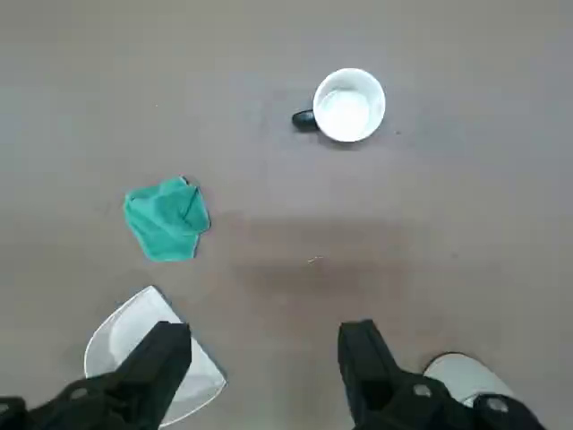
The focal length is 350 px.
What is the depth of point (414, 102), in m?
0.533
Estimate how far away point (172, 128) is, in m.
0.555
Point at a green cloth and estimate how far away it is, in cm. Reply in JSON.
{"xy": [167, 219], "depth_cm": 54.7}
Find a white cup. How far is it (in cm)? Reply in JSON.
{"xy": [349, 104], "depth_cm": 52.6}
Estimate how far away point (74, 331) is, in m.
0.627
